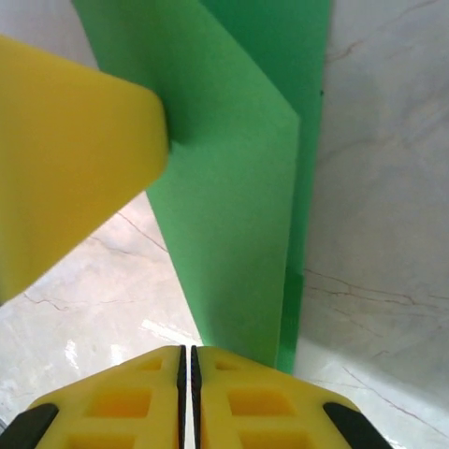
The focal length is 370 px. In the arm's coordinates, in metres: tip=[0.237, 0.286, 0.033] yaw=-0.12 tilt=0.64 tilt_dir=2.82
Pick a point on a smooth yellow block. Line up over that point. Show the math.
Smooth yellow block: at (52, 140)
Where the gripper would land: (226, 327)
Offset right in the picture ≈ 0.002 m
Offset up in the picture ≈ 0.059 m
Picture right, in the arm's axes = (cos(yaw), sin(yaw)) = (cos(-0.12), sin(-0.12)) = (0.993, -0.120)
Picture up, in the arm's axes = (-sin(yaw), cos(yaw)) = (0.120, 0.993)
Move = offset right × picture right + offset up × picture up = 0.002 × (0.993, -0.120) + 0.059 × (0.120, 0.993) = (0.009, 0.058) m
New position = tip + move = (0.237, 0.286) + (0.009, 0.058) = (0.246, 0.344) m
Distance to move = √(0.009² + 0.058²) = 0.059 m
Already lined up (within 0.02 m)? 0.059 ≥ 0.02, so no
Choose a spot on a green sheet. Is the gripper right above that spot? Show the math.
Green sheet: at (223, 203)
Where the gripper would land: (226, 327)
Offset right in the picture ≈ 0.000 m
Offset up in the picture ≈ 0.037 m
Picture right, in the arm's axes = (cos(yaw), sin(yaw)) = (cos(-0.12), sin(-0.12)) = (0.993, -0.120)
Picture up, in the arm's axes = (-sin(yaw), cos(yaw)) = (0.120, 0.993)
Move = offset right × picture right + offset up × picture up = 0.000 × (0.993, -0.120) + 0.037 × (0.120, 0.993) = (0.004, 0.037) m
New position = tip + move = (0.237, 0.286) + (0.004, 0.037) = (0.241, 0.323) m
Distance to move = √(0.004² + 0.037²) = 0.037 m
Lined up (within 0.02 m)? 0.037 ≥ 0.02, so no
